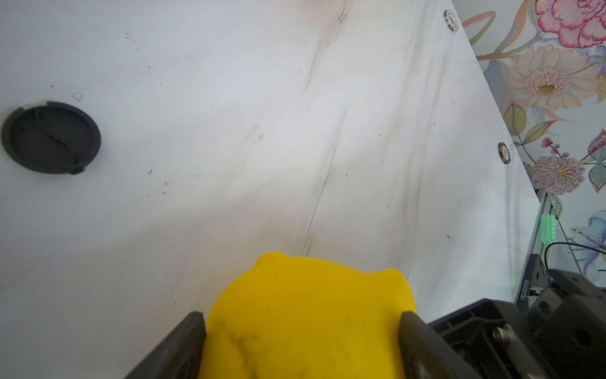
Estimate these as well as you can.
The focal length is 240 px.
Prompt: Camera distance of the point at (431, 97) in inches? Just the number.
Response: 13.8

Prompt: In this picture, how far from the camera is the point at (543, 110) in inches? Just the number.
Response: 19.6

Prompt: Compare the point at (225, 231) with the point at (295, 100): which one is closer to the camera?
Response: point at (225, 231)

